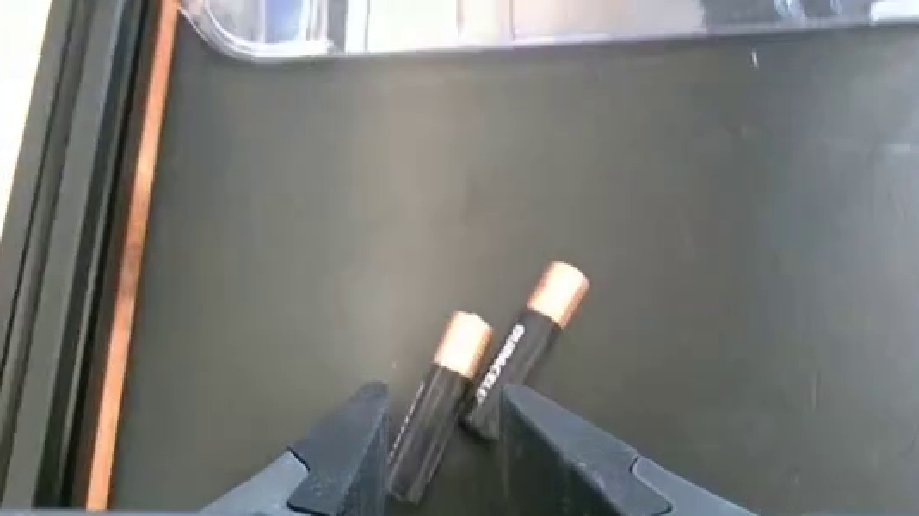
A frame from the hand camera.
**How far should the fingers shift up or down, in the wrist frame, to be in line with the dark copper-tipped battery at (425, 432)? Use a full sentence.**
In the gripper frame, the dark copper-tipped battery at (425, 432)'s up/down displacement from the approach line is 0.6 in down.

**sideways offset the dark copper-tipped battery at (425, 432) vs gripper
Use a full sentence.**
With respect to the gripper tips, the lateral displacement of the dark copper-tipped battery at (425, 432) is 0.1 in left.

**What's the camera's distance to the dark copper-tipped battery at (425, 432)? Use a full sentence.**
The distance between the camera and the dark copper-tipped battery at (425, 432) comes out to 5.2 in.

